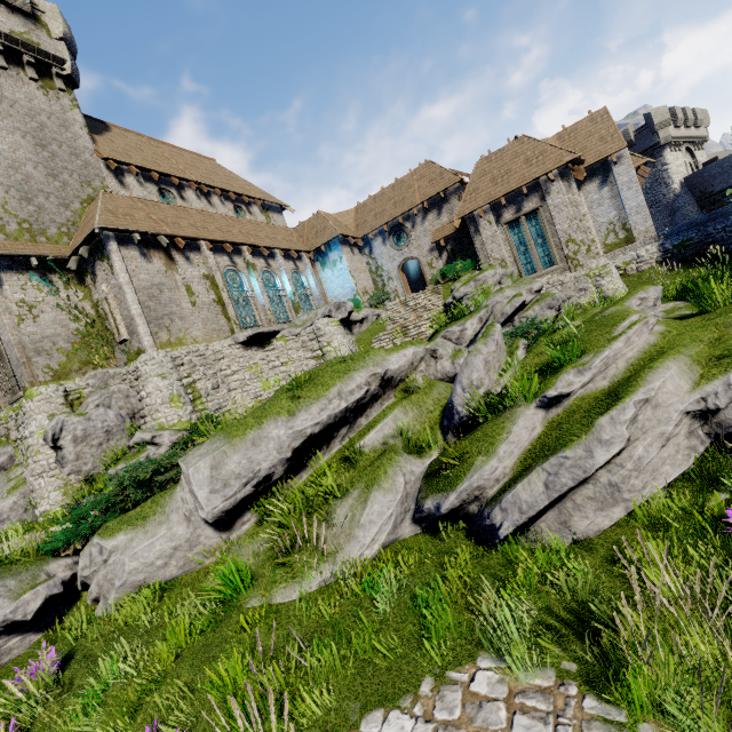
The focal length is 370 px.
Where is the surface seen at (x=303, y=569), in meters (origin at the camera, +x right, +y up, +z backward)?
(-1.14, -3.73, -6.72)

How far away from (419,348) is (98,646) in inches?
367

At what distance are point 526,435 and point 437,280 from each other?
21317 millimetres

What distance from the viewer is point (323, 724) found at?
4.19 metres

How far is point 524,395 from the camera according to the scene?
683 cm

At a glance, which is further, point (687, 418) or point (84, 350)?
point (84, 350)

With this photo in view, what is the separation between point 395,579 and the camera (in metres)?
6.31

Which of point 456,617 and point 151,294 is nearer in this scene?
point 456,617

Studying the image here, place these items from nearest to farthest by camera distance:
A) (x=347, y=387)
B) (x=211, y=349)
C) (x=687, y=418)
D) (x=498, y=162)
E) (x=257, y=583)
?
1. (x=687, y=418)
2. (x=257, y=583)
3. (x=347, y=387)
4. (x=211, y=349)
5. (x=498, y=162)

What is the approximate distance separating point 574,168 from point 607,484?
21.8 m

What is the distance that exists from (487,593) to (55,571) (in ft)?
29.8

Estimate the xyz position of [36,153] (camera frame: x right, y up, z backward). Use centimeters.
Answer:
(-1600, 1029, -1775)

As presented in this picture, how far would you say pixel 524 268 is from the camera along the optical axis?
72.8 ft

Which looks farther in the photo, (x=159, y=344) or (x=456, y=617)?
(x=159, y=344)

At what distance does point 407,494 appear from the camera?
294 inches

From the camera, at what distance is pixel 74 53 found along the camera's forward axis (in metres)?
20.7

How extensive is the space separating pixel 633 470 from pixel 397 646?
165 inches

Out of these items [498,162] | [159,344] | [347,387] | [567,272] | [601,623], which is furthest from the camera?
[498,162]

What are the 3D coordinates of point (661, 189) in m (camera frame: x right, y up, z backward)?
(28.93, 17.29, -35.81)

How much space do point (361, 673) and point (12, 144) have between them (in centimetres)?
2499

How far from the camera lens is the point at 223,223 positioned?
2361cm

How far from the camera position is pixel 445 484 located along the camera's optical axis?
6672mm

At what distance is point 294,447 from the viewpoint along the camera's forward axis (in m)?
8.31
